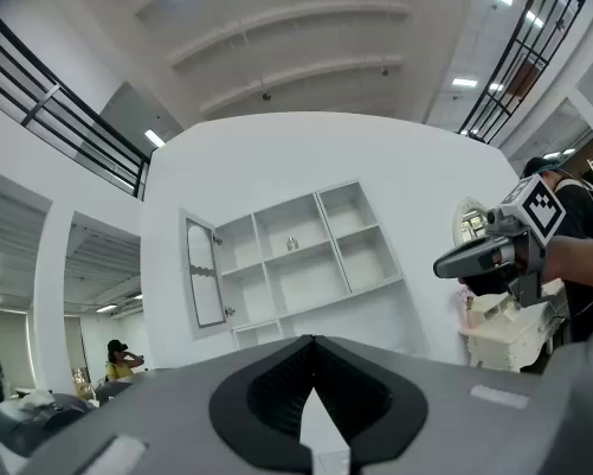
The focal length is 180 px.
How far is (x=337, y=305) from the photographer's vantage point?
1060 mm

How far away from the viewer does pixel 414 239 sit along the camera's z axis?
1.098 m

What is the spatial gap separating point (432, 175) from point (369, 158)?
0.551m

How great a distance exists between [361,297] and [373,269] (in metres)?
0.200

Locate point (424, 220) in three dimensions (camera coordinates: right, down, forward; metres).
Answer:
(0.928, -0.137, 1.126)

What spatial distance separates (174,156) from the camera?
5.942ft

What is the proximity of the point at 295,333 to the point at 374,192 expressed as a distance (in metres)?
1.144

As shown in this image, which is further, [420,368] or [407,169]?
[407,169]

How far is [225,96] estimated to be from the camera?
338.3cm

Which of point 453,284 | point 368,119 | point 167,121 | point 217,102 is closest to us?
point 453,284

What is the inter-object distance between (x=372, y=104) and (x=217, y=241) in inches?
167.74

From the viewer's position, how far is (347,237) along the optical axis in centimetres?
97.2

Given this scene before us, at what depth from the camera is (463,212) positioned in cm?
104.1

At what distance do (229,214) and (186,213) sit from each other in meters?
0.537

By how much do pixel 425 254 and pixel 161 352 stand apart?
2.239 m

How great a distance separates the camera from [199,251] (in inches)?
34.61

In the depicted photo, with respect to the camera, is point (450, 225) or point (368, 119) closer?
point (450, 225)

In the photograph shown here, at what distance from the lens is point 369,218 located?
1.038m

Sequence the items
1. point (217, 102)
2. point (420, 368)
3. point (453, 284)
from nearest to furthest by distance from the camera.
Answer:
point (420, 368)
point (453, 284)
point (217, 102)

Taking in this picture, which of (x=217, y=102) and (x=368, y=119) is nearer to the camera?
(x=368, y=119)

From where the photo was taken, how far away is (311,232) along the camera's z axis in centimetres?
122.7

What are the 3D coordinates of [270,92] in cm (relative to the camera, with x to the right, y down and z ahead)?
(-58.9, -308.5, 329.2)

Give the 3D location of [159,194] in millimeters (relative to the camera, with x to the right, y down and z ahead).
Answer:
(-1465, -476, 1664)
